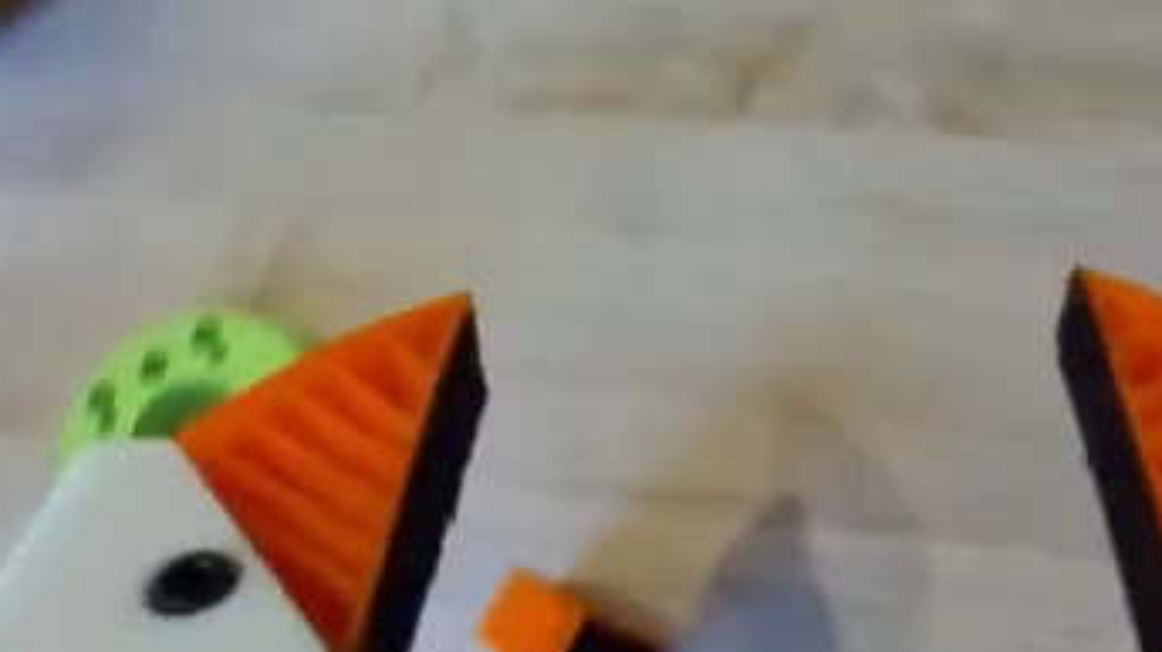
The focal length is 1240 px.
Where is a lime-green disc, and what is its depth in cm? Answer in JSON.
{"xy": [214, 353], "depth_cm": 40.1}
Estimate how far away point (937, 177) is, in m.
0.412
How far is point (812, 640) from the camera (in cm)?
36.0
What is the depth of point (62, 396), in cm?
42.3
